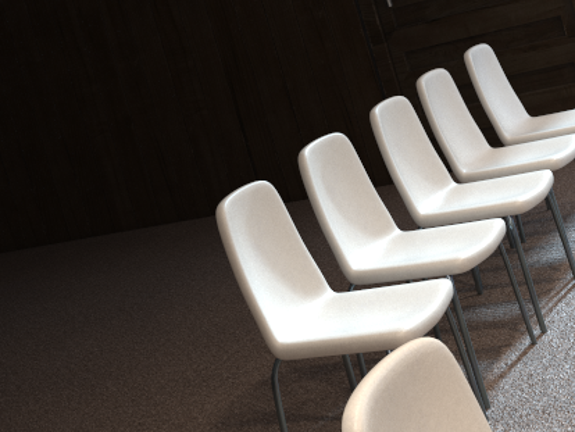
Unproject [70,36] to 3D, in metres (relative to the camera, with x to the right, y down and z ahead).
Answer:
(-1.57, -1.28, 8.70)

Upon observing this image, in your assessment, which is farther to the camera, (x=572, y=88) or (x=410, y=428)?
(x=572, y=88)

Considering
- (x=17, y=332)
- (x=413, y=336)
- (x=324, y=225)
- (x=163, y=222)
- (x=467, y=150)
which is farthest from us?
(x=163, y=222)

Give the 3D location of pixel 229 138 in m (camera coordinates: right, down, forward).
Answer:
(-0.39, -0.53, 8.34)

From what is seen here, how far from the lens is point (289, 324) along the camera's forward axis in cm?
380

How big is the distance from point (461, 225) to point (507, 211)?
233 millimetres

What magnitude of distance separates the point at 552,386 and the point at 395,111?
4.32 feet

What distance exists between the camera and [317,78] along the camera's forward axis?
25.9 ft

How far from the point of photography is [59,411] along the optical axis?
5.30m

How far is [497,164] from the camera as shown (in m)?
5.32

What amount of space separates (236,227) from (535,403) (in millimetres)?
1093

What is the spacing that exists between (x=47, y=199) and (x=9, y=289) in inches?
49.9

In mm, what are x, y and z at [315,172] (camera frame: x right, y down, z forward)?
(98, -152, 4305)

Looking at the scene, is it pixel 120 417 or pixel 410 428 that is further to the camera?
pixel 120 417

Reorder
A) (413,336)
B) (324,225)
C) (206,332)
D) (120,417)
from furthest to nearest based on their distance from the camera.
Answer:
(206,332) → (120,417) → (324,225) → (413,336)

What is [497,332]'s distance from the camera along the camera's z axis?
472cm

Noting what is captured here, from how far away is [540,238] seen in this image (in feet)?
18.9

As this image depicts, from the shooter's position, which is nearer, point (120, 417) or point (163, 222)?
point (120, 417)

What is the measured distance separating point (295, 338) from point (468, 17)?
413 cm

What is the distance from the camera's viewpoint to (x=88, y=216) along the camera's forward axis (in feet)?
29.9

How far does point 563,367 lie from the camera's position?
4.23 meters

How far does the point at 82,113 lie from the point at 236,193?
5.26m

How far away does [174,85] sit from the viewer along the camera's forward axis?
8.42 metres
